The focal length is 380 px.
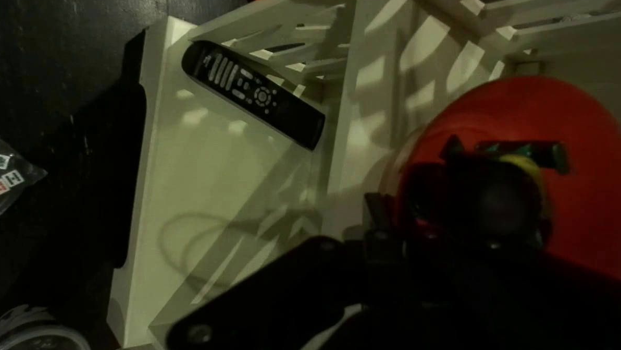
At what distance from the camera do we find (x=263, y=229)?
61.1cm

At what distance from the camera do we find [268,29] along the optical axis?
1.384ft

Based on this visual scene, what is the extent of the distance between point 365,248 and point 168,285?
0.470 metres

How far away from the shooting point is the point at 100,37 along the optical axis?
1.647ft

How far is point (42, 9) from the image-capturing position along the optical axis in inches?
18.08

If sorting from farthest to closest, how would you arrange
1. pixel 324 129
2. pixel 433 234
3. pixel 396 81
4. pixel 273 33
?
pixel 324 129 > pixel 273 33 > pixel 396 81 > pixel 433 234

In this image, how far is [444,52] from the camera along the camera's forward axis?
305 mm

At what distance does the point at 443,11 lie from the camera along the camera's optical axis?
0.295 m

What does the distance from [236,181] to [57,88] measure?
25.1cm

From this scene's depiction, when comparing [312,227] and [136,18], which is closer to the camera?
[136,18]

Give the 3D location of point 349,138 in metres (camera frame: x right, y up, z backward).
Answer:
(0.026, 0.024, -0.250)

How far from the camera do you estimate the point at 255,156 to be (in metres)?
0.582

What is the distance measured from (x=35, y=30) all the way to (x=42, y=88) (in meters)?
0.067

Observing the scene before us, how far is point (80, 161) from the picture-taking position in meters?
0.506

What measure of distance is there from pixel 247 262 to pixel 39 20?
1.360 ft

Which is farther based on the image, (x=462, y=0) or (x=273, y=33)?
(x=273, y=33)

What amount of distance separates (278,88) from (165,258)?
11.18 inches

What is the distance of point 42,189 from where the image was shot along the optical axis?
1.582 feet

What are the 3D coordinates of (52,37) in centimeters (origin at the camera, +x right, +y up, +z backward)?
(-31.3, 16.7, -46.9)

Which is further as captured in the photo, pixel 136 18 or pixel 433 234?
pixel 136 18

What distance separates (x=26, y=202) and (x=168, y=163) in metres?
0.171

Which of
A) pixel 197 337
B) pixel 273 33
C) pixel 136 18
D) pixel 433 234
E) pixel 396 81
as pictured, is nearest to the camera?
pixel 197 337

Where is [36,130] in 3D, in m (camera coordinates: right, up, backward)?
(-0.334, 0.055, -0.471)
